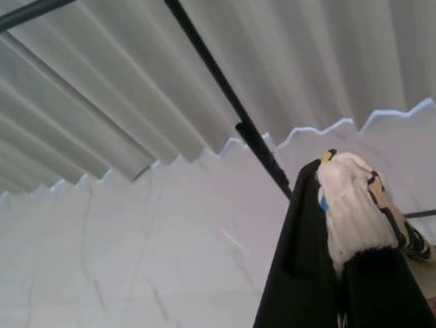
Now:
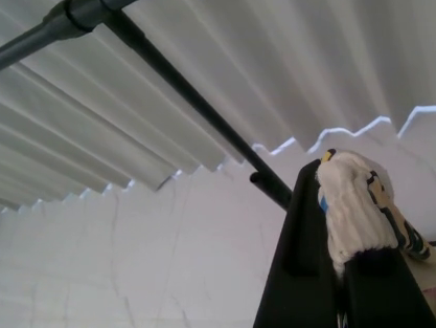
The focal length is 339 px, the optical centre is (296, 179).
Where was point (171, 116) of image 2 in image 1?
[156, 107]
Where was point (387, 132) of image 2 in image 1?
[350, 131]
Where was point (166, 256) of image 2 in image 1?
[141, 240]
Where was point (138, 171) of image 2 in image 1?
[118, 161]
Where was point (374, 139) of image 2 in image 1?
[339, 137]
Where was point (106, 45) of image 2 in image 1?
[105, 33]
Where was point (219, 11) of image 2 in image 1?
[210, 10]
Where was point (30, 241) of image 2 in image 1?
out of view
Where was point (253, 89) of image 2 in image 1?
[234, 84]
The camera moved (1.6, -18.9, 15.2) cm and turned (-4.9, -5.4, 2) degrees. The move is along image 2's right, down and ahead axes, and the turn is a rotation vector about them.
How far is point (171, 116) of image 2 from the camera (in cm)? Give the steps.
Same point in image 1: (156, 107)
Lens distortion: small
Without the rotation = (156, 107) rotated by (4.9, 5.4, -2) degrees = (187, 83)
Disparity in y = 83 - 116 = -33 px
Pixels from centre = 83 - 179 = -96 px
Depth = (focal length * move down - pixels from centre * move ahead) / disparity = (339 * (-18.9) - (-96) * 15.2) / (-33) = (-6407.1 - (-1459.2)) / (-33) = -4947.9 / (-33) = 149.9 cm
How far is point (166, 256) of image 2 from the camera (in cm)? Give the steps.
Same point in image 1: (141, 240)
Lens distortion: small
Without the rotation = (141, 240) rotated by (4.9, 5.4, -2) degrees = (181, 213)
Disparity in y = 213 - 256 = -43 px
Pixels from centre = 213 - 179 = 34 px
Depth = (focal length * move down - pixels from centre * move ahead) / disparity = (339 * (-18.9) - 34 * 15.2) / (-43) = (-6407.1 - 516.8) / (-43) = -6923.9 / (-43) = 161.0 cm
